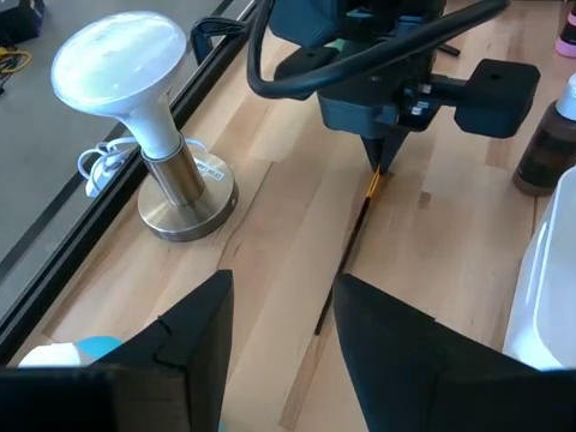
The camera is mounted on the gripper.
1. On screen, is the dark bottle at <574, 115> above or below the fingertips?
Above
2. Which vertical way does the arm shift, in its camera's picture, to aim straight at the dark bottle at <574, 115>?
Up
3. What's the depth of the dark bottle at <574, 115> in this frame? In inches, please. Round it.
Around 10 inches
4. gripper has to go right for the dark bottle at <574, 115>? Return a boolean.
True
